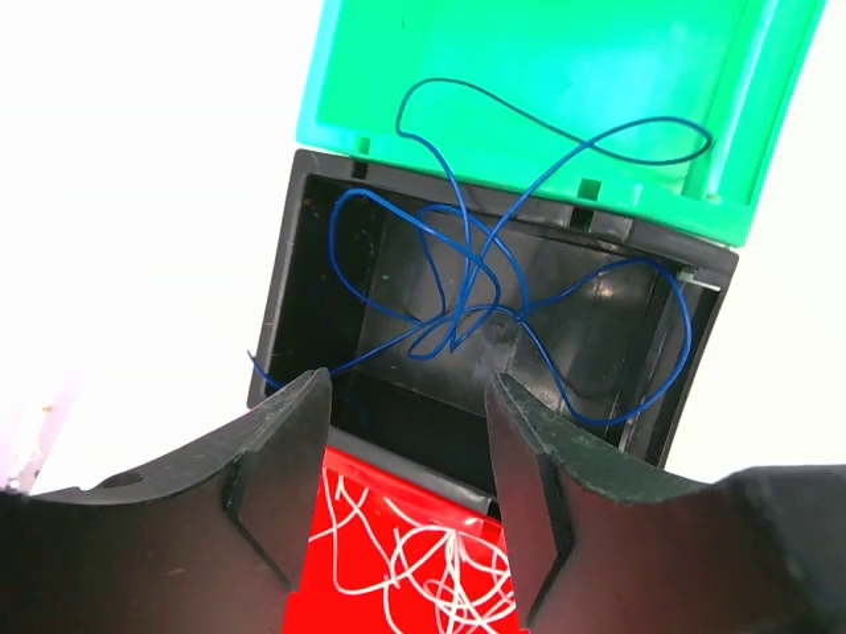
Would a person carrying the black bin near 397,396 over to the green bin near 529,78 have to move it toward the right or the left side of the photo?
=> Right
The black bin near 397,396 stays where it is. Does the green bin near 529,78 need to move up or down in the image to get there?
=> Down
